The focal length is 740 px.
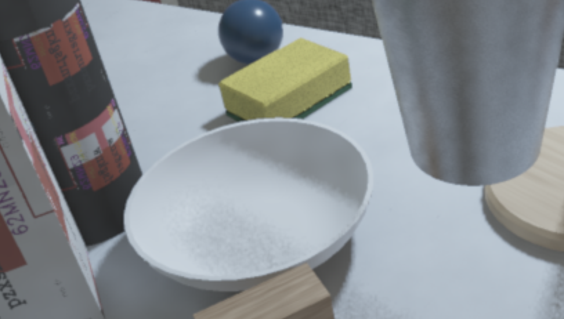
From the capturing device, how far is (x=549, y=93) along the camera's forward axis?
29.4 cm

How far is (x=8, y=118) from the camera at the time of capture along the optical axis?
35.3cm

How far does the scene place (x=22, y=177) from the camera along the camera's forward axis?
0.371 m

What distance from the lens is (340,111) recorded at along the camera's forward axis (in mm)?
574

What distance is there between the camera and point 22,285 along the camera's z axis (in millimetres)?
402

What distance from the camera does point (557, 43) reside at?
277mm

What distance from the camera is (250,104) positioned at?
55.3 cm

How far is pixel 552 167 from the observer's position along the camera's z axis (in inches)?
17.87
